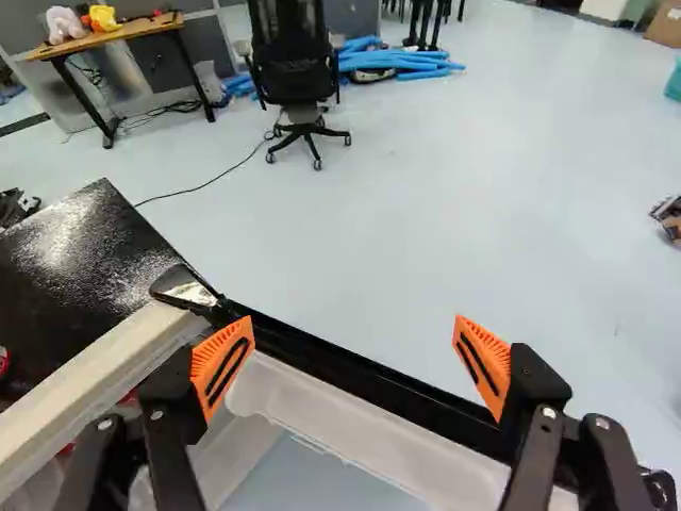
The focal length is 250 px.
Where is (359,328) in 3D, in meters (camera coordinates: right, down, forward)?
(0.034, 0.269, 1.108)

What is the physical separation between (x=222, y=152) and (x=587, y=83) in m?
3.650

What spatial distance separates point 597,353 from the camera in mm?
1006

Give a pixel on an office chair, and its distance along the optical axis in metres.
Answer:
(296, 64), 1.484 metres

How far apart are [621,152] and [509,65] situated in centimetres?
183.2

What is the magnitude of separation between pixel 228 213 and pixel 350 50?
90.96 inches

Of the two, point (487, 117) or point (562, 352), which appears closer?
point (562, 352)

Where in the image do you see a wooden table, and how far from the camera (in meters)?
(119, 34), 1.656 meters

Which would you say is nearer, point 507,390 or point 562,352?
point 507,390

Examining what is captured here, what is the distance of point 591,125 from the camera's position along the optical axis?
2.048 meters

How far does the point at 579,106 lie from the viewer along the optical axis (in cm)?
223.9

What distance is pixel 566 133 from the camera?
198.0 cm

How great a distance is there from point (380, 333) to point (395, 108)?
216.0cm

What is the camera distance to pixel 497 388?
0.411 ft

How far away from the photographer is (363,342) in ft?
3.522

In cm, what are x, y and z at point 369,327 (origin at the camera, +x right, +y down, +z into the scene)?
(8.0, 26.4, 110.9)

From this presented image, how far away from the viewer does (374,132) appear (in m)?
2.085

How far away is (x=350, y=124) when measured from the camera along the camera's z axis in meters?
2.185

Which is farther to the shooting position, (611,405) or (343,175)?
(343,175)
